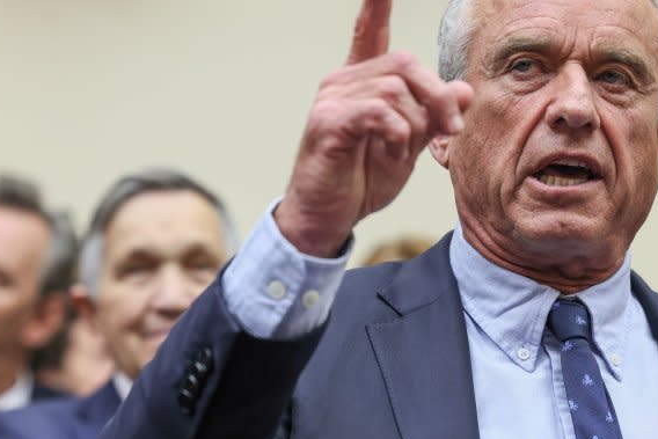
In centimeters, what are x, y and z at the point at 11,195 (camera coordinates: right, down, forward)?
(-111, -8, 536)

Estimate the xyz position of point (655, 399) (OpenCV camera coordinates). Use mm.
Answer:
(530, 292, 2488)

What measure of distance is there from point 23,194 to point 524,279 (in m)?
3.17

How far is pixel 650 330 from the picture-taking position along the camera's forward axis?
104 inches

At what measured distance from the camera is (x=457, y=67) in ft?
9.00

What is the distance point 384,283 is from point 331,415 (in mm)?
356

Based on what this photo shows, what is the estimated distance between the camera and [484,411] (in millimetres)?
2378

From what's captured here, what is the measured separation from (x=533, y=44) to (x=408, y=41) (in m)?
3.37

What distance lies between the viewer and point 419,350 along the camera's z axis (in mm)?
2404

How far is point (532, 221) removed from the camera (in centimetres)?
249

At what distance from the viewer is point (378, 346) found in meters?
2.39

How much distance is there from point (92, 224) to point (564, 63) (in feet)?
6.51

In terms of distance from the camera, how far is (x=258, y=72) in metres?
5.95

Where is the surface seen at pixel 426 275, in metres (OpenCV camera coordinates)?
(0.16, 0.09, 2.58)

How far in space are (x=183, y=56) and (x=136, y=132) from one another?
36cm

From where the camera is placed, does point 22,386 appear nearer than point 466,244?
No

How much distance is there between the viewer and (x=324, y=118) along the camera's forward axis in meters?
1.83

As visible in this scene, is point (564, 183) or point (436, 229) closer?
point (564, 183)

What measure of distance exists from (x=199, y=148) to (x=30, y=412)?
2070 mm

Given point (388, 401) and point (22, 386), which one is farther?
point (22, 386)

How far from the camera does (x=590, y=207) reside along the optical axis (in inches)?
98.5

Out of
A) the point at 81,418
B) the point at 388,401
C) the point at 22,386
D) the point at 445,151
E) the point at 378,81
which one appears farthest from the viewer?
the point at 22,386

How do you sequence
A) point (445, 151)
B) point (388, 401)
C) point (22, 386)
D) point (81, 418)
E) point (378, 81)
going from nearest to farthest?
point (378, 81) → point (388, 401) → point (445, 151) → point (81, 418) → point (22, 386)
